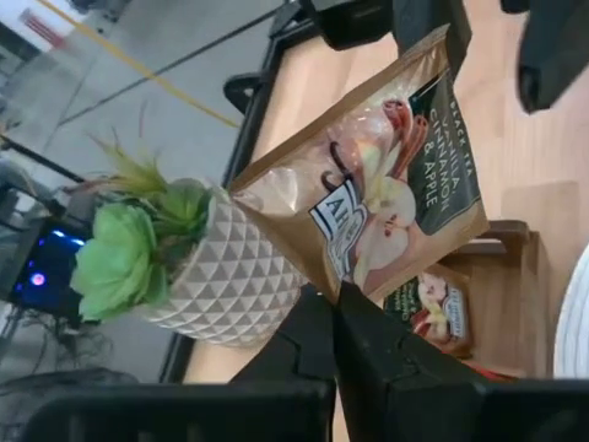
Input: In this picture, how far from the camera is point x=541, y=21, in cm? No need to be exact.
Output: 10
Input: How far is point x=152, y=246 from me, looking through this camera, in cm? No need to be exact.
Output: 29
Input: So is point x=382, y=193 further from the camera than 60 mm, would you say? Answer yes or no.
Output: Yes.
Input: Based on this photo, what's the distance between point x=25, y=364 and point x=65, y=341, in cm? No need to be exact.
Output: 44
